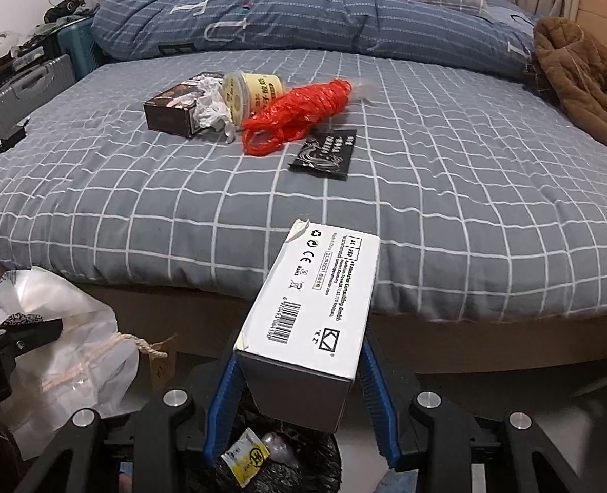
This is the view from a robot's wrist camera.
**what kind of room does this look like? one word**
bedroom

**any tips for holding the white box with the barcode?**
grip its sides gently, don't crush it

**Can you tell how far the white cardboard box at 313,310 is from the camera in centimeters?**
10.8 centimetres.

**Compute the depth of the yellow wrapper at 247,461 in camera coordinates. (Unit: centimeters)**
52.6 centimetres.

**Work out how far the spot at pixel 195,126 is from the camera's viewpoint. (Unit: centimeters)**
40.3 centimetres.

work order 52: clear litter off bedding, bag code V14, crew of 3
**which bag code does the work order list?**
the bag code listed is V14.

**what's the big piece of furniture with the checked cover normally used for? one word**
sleeping

**I'm trying to tell which is farther from the camera, the bed at 452,215 or the wastebasket at 267,487.**
The wastebasket.

